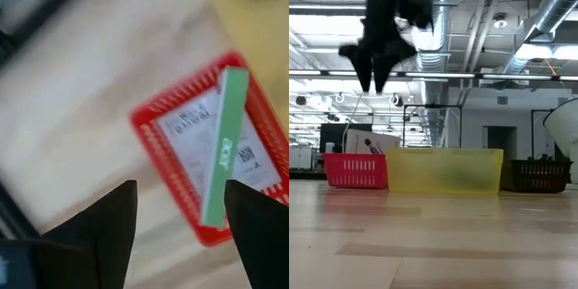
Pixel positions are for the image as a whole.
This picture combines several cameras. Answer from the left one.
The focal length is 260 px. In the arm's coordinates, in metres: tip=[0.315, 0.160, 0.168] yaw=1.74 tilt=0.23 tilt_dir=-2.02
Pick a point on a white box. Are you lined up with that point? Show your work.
White box: at (193, 136)
Where the gripper would land: (200, 130)
Gap right in the image ≈ -0.007 m
Gap up in the image ≈ -0.008 m
Image right, in the arm's axes = (cos(yaw), sin(yaw)) = (cos(1.74), sin(1.74)) = (-0.168, 0.986)
Image up, in the arm's axes = (-sin(yaw), cos(yaw)) = (-0.986, -0.168)
Move = gap right × image right + gap up × image up = -0.007 × (-0.168, 0.986) + (-0.008) × (-0.986, -0.168) = (0.009, -0.006) m
Goal = tip + move = (0.315, 0.160) + (0.009, -0.006) = (0.324, 0.154) m
Distance to move = √(0.009² + (-0.006)²) = 0.011 m
Lined up (within 0.02 m)? 0.011 < 0.02, so yes
